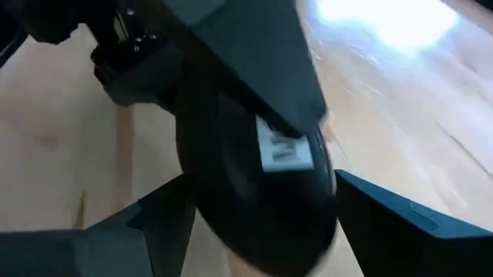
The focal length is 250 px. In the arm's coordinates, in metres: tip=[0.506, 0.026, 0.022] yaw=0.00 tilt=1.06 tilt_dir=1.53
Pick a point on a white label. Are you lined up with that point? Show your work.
White label: pixel (284, 148)
Where the gripper would land if it went straight down: (271, 181)
Error right in the image ≈ -0.004 m
Error up in the image ≈ -0.014 m (measured parallel to the ground, though from here the point appears above the landing spot)
Image right, in the arm's axes = (cos(yaw), sin(yaw)) = (cos(0.00), sin(0.00)) = (1.000, 0.000)
Image up, in the arm's axes = (-sin(yaw), cos(yaw)) = (0.000, 1.000)
Move = error right × image right + error up × image up = -0.004 × (1.000, 0.000) + (-0.014) × (0.000, 1.000) = (-0.004, -0.014) m
Goal = tip + move = (0.506, 0.026) + (-0.004, -0.014) = (0.502, 0.012) m
Length of the move = √((-0.004)² + (-0.014)²) = 0.015 m
Lined up (within 0.02 m)? 0.015 < 0.02, so yes
